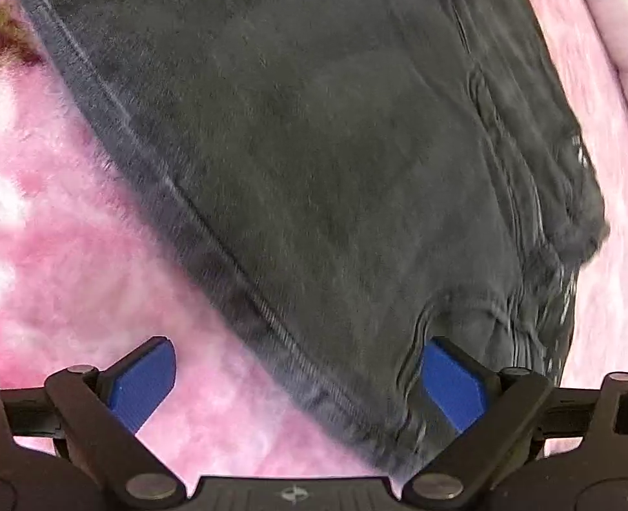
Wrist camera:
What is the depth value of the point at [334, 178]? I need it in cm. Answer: 19.4 centimetres
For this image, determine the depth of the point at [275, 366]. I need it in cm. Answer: 16.4 centimetres
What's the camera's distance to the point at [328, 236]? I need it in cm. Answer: 18.9 centimetres
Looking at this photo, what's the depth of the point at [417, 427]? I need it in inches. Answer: 8.0 inches
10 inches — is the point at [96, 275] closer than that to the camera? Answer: yep
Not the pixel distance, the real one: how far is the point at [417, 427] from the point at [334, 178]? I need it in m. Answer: 0.115 metres
